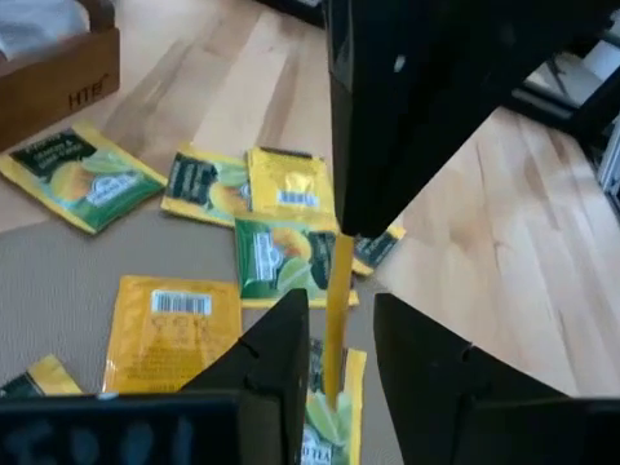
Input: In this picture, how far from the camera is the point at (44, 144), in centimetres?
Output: The point at (44, 144) sits about 25.9 centimetres away.
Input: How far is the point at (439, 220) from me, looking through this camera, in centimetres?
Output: It's 35.2 centimetres away.
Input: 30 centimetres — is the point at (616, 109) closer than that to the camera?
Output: No.
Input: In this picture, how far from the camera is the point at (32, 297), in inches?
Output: Roughly 8.0 inches from the viewpoint.
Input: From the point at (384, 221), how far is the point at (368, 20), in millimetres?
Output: roughly 44 millimetres
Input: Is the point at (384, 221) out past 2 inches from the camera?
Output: Yes.
